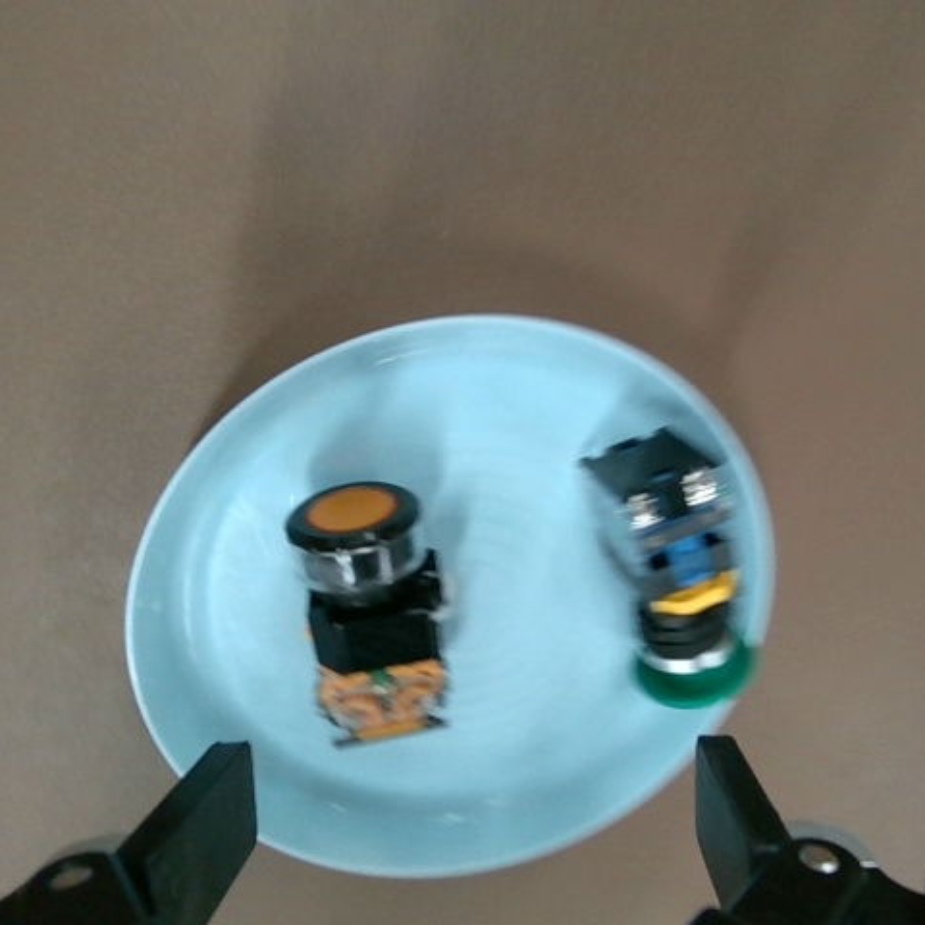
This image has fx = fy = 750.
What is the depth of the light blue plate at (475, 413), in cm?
20.9
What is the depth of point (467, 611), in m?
0.234
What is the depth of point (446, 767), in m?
0.255
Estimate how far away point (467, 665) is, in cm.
24.2
